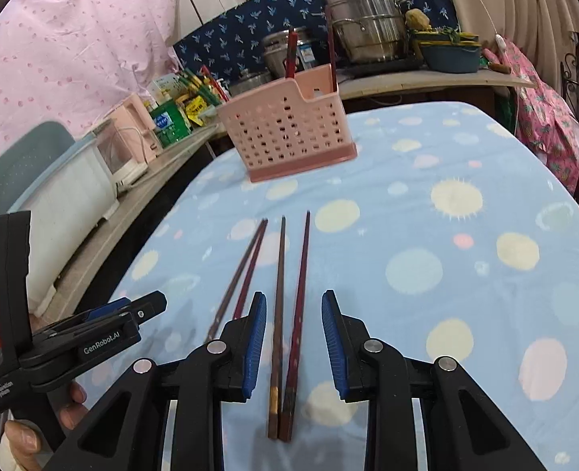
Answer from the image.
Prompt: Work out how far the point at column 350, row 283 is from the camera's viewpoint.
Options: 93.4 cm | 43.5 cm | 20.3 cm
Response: 20.3 cm

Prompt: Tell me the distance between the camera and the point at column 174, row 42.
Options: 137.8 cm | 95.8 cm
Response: 95.8 cm

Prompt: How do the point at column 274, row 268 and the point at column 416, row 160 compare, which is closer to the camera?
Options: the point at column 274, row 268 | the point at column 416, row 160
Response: the point at column 274, row 268

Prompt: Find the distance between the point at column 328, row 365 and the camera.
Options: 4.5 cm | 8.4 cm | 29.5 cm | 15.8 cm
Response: 15.8 cm

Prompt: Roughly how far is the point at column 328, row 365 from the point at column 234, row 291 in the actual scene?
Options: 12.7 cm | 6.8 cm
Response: 12.7 cm

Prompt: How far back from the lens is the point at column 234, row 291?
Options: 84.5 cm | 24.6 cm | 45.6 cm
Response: 24.6 cm

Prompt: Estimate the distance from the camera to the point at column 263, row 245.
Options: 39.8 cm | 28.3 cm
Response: 28.3 cm

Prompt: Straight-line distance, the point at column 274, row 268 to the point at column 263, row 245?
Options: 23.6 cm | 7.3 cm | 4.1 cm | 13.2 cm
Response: 4.1 cm

